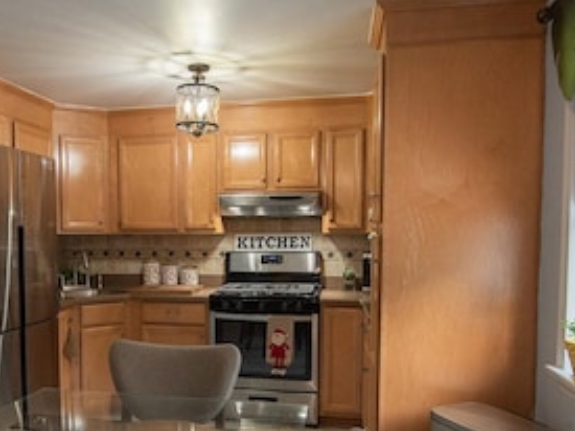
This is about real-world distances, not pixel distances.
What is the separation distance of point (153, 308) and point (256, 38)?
208 centimetres

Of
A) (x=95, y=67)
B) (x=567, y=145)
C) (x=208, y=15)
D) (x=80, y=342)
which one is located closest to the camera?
(x=567, y=145)

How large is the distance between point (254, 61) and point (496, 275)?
1.71 m

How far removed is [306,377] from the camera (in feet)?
11.2

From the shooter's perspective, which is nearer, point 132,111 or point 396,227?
point 396,227

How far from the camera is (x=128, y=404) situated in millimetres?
2020

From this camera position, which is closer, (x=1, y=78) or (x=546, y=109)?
(x=546, y=109)

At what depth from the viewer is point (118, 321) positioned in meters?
3.60

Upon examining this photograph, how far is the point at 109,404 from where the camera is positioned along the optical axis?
6.82ft

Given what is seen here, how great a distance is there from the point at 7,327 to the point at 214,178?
1820mm

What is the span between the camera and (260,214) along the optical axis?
3740 millimetres

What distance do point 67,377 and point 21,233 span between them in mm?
1187

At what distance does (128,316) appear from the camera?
362 centimetres

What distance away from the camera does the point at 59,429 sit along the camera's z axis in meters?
1.81

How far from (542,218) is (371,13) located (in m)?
1.12

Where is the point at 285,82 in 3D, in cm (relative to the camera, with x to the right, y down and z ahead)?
(-5, -85, 334)

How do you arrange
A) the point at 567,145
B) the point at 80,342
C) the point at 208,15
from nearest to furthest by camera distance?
the point at 567,145, the point at 208,15, the point at 80,342

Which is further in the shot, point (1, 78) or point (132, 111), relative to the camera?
point (132, 111)

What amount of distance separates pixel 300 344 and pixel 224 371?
4.86ft

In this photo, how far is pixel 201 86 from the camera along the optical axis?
260 cm

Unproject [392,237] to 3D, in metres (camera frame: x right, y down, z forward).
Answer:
(0.42, 0.10, 2.16)

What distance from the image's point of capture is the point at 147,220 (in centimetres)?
389

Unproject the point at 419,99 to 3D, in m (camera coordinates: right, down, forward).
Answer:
(0.52, -0.47, 2.17)
